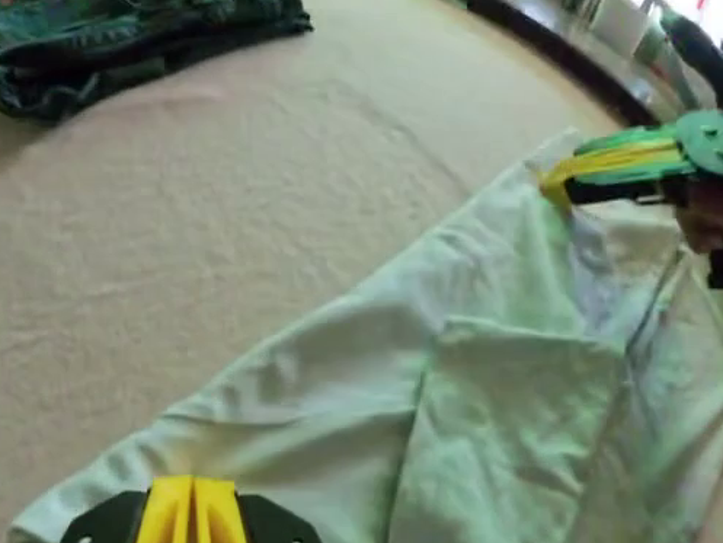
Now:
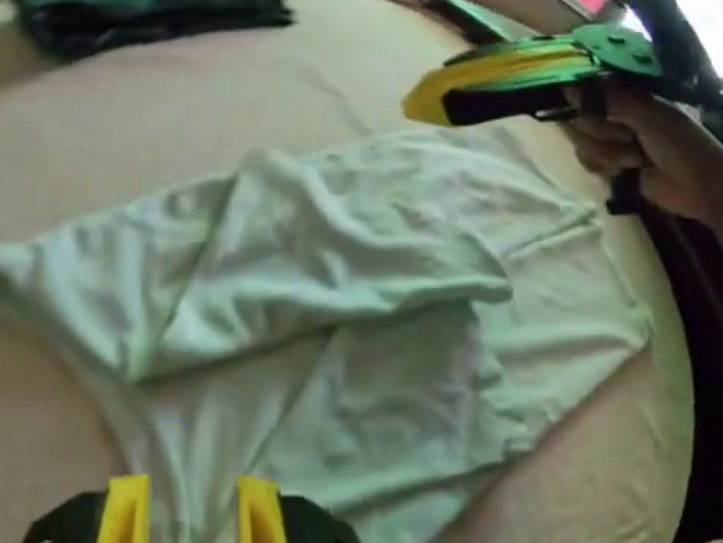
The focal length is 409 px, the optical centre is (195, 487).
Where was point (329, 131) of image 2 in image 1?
[417, 193]
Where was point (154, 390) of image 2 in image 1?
out of view
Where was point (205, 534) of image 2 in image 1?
out of view
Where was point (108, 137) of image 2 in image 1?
[130, 252]
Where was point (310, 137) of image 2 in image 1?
[399, 208]
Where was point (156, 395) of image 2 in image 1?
out of view
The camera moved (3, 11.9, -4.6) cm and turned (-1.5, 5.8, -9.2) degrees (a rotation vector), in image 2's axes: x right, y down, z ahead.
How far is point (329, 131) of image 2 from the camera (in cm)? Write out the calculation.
Match in image 1: (417, 193)
Lens distortion: too large to triangulate
Depth ≈ 22.9 cm
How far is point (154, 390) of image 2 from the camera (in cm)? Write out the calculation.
Match in image 1: out of view, so can't triangulate
Depth ≈ 19.7 cm
